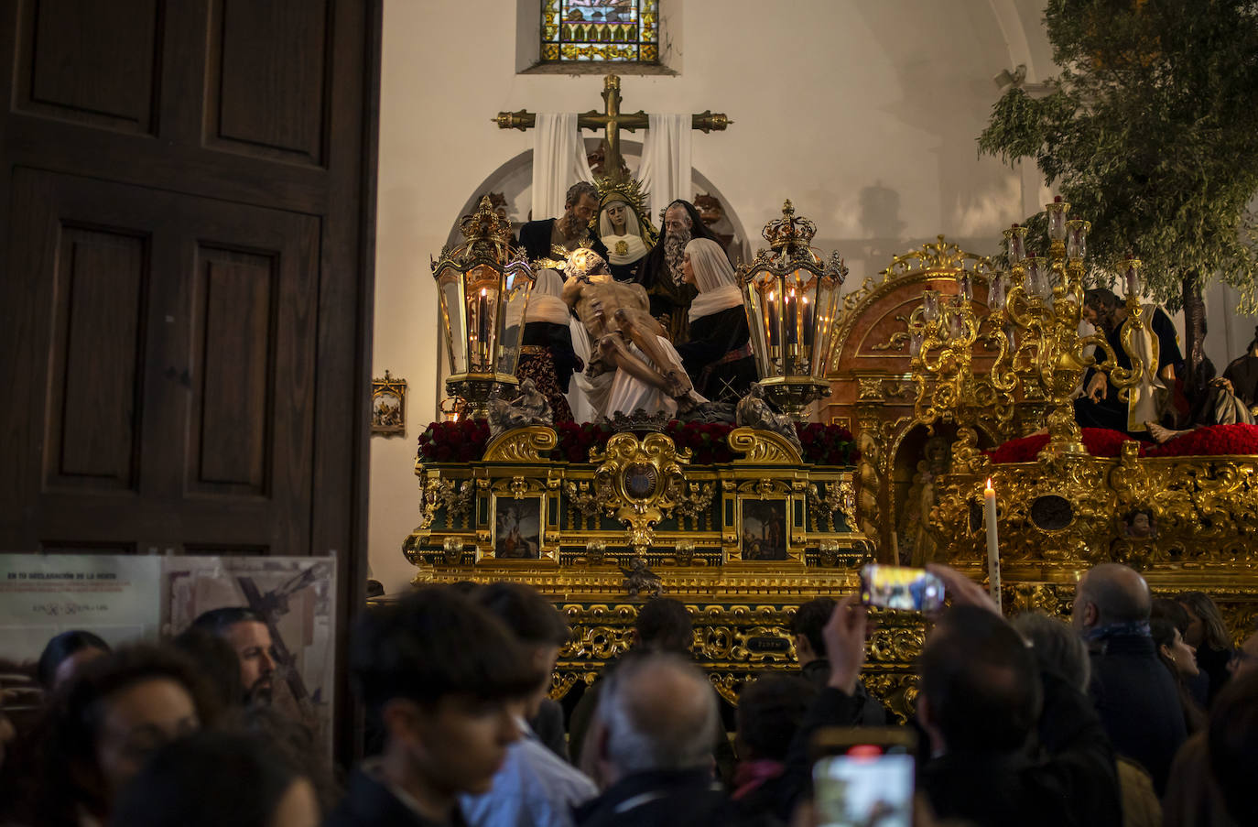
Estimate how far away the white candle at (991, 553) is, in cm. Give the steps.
Edge pixels: (988, 478), (996, 607)
Real span ≈ 38.6 cm
Apparent span = √((996 − 988)² + (607 − 478)²) = 129 px
Focal length ≈ 1200 px
Depth = focal length × real span / apparent span = 1200 × 38.6 / 129 = 359.1 cm
